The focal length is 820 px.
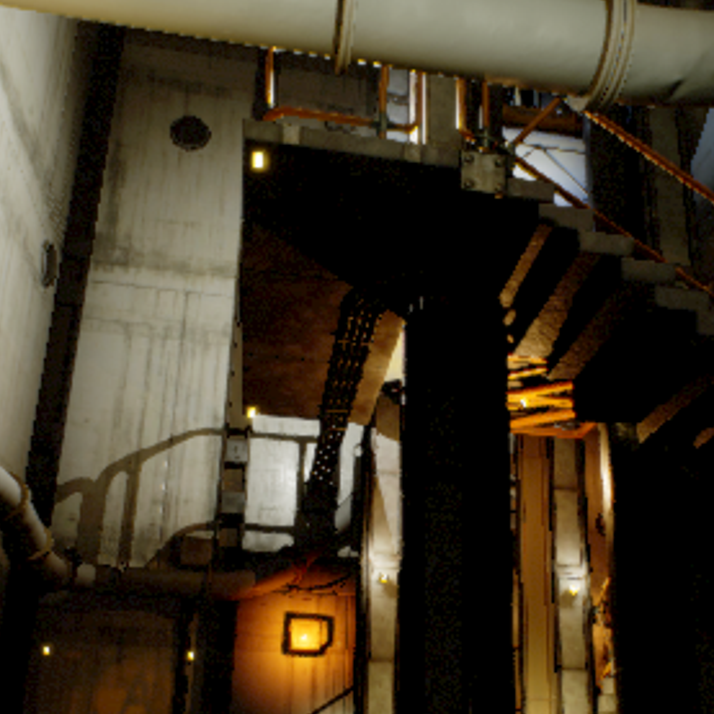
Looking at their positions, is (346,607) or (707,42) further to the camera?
(346,607)

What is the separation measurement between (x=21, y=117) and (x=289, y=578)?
341 inches

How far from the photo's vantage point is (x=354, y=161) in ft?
26.4

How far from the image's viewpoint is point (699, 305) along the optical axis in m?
7.71

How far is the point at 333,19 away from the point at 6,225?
10370 millimetres

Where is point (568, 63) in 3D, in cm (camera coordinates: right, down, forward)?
(118, -155, 489)

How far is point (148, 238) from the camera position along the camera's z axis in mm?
17790

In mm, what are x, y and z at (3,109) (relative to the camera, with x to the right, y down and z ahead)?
(-5214, -3480, 13503)

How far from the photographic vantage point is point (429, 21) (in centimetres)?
478

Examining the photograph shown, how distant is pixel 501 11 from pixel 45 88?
41.9 ft

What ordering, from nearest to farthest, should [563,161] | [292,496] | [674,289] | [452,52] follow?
[452,52] < [674,289] < [563,161] < [292,496]

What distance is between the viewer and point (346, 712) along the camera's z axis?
1379 cm

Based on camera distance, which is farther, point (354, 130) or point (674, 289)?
point (354, 130)

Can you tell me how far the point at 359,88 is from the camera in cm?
2040

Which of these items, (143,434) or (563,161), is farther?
(143,434)

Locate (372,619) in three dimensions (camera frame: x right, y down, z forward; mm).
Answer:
(238, 4069, 12111)

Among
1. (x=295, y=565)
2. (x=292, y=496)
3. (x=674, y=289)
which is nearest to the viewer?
(x=674, y=289)

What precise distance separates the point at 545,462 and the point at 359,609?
3957 mm

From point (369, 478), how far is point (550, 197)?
6.37 meters

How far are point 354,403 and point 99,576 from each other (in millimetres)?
5318

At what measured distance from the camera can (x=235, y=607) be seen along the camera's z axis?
561 inches

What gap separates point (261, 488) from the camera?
15573 mm

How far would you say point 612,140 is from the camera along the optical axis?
12.1 meters
